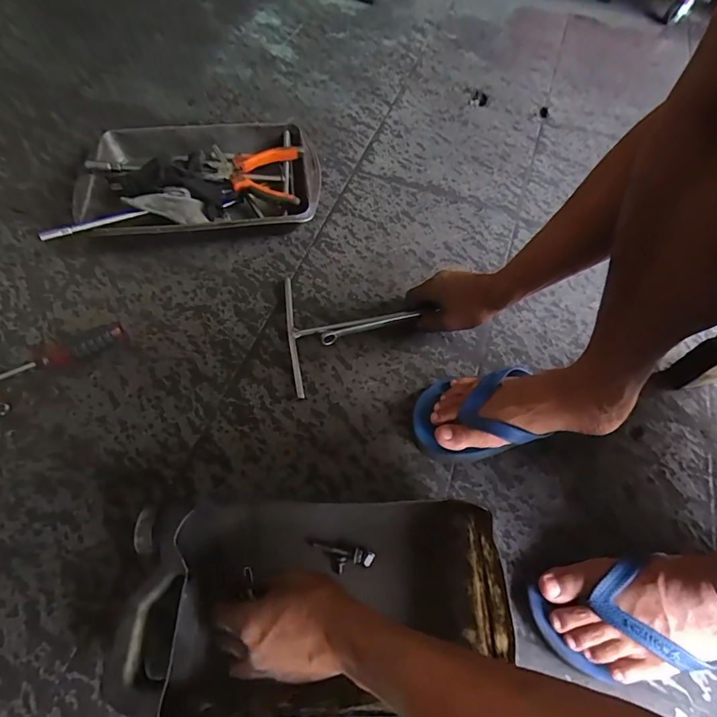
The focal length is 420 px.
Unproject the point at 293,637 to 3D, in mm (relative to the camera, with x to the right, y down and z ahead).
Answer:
(-51, 218, 331)

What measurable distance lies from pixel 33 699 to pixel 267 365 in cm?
39.2

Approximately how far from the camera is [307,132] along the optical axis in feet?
2.547

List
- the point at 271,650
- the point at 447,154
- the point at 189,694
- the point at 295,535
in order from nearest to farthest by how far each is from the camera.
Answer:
the point at 271,650, the point at 189,694, the point at 295,535, the point at 447,154

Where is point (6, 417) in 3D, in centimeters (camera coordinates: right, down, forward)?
(-43.1, 7.2, 51.8)

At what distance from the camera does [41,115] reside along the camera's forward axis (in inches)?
32.03

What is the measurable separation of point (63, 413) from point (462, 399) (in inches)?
18.99

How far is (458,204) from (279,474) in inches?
20.74

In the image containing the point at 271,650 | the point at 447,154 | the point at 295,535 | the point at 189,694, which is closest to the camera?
the point at 271,650

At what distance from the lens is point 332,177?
2.434ft

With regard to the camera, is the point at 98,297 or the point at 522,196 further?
the point at 522,196

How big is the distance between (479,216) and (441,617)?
58.4 cm

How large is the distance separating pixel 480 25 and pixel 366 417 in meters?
1.003

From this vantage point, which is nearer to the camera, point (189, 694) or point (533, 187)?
point (189, 694)

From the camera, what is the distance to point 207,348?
22.54 inches

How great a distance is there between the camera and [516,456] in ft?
1.673

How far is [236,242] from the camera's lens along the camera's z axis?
0.665 m

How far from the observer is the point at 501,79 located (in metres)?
0.905

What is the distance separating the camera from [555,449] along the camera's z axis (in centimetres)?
51.7

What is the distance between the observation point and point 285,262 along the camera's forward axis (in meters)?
0.652

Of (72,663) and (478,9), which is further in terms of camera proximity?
(478,9)

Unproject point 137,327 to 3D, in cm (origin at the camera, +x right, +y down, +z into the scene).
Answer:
(-30.4, -4.3, 58.3)

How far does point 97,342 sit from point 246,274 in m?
0.220
